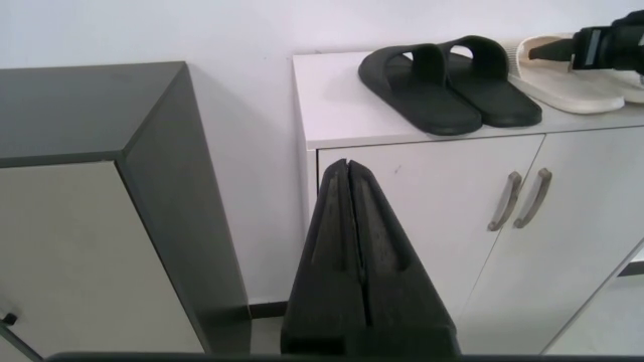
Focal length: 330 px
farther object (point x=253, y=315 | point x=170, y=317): Point x=253, y=315
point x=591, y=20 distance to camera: 60 cm
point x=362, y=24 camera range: 58 cm
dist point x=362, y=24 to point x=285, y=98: 20 cm
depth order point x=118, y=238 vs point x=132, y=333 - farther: Point x=132, y=333
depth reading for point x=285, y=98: 65 cm
